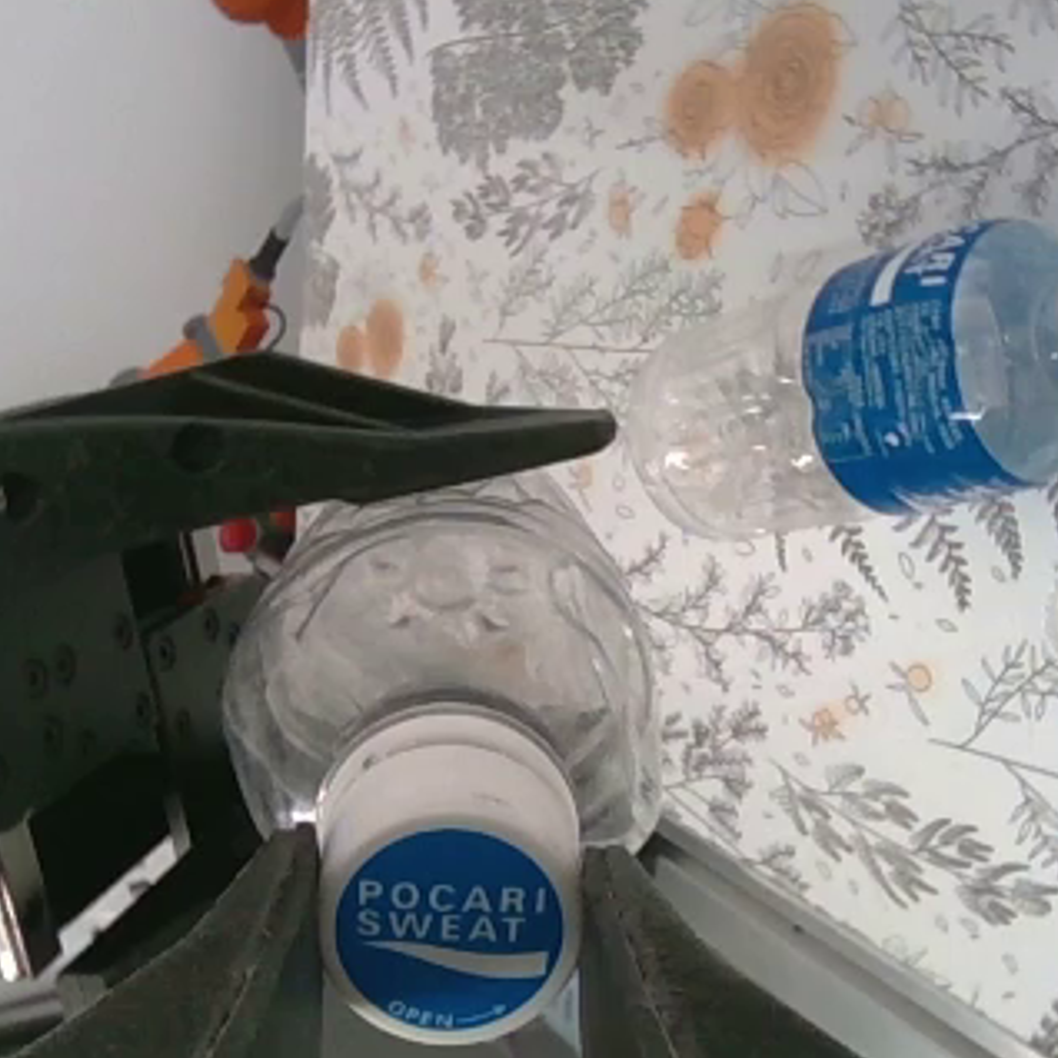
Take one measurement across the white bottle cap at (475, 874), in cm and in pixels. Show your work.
True size ~ 2.7 cm
Edge pixels: (319, 879), (578, 871)
Apparent size = sqrt((578 - 319)**2 + (879 - 871)**2) = 259 px
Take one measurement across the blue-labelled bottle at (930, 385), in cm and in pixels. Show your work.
True size ~ 6.0 cm
Edge pixels: (896, 251), (960, 499)
Apparent size = sqrt((960 - 896)**2 + (499 - 251)**2) = 256 px
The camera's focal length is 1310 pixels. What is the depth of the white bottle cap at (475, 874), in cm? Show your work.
Depth = focal length * true size / apparent size = 1310 * 2.7 / 259 = 13.7 cm
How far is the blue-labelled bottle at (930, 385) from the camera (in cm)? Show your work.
Depth = focal length * true size / apparent size = 1310 * 6.0 / 256 = 30.7 cm
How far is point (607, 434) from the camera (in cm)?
23.8
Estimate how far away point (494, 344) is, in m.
0.564
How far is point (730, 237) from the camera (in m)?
0.431
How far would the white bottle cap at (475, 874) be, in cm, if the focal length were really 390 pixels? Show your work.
Depth = focal length * true size / apparent size = 390 * 2.7 / 259 = 4.1 cm
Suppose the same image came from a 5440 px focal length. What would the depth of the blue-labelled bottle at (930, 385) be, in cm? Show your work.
Depth = focal length * true size / apparent size = 5440 * 6.0 / 256 = 127.5 cm
